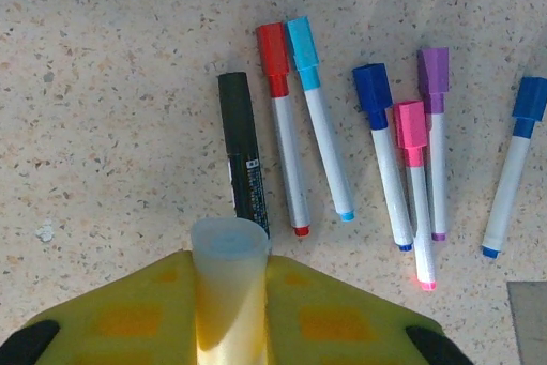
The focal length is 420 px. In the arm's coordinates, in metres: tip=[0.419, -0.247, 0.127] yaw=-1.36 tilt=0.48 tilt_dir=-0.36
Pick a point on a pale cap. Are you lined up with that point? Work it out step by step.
Pale cap: at (229, 245)
Where the gripper would land: (230, 279)
Gap right in the image ≈ -0.002 m
Gap up in the image ≈ 0.011 m
Image right, in the arm's axes = (cos(yaw), sin(yaw)) = (cos(-1.36), sin(-1.36)) = (0.209, -0.978)
Image up, in the arm's axes = (-sin(yaw), cos(yaw)) = (0.978, 0.209)
Move = gap right · image right + gap up · image up = -0.002 · (0.209, -0.978) + 0.011 · (0.978, 0.209) = (0.010, 0.004) m
New position = tip + move = (0.419, -0.247) + (0.010, 0.004) = (0.429, -0.243) m
Length of the move = √(0.010² + 0.004²) = 0.011 m
Lined up (within 0.02 m)? 0.011 < 0.02, so yes
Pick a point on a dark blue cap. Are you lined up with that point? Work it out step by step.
Dark blue cap: at (371, 88)
Where the gripper would land: (230, 279)
Gap right in the image ≈ 0.100 m
Gap up in the image ≈ 0.045 m
Image right, in the arm's axes = (cos(yaw), sin(yaw)) = (cos(-1.36), sin(-1.36)) = (0.209, -0.978)
Image up, in the arm's axes = (-sin(yaw), cos(yaw)) = (0.978, 0.209)
Move = gap right · image right + gap up · image up = 0.100 · (0.209, -0.978) + 0.045 · (0.978, 0.209) = (0.065, -0.088) m
New position = tip + move = (0.419, -0.247) + (0.065, -0.088) = (0.484, -0.335) m
Length of the move = √(0.065² + (-0.088)²) = 0.109 m
Lined up (within 0.02 m)? 0.109 ≥ 0.02, so no
